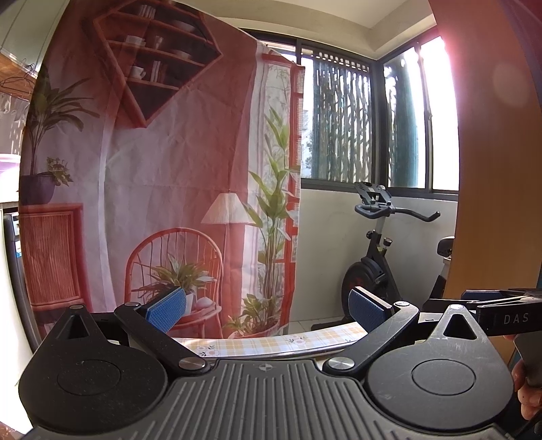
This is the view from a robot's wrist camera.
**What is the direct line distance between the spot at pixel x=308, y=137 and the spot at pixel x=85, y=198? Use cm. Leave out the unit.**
162.9

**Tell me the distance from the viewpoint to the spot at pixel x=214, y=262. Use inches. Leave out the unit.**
38.4

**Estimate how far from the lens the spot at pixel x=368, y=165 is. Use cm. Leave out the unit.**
193.7

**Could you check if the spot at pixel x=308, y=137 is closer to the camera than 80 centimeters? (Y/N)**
N

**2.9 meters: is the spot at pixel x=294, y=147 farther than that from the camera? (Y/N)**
N

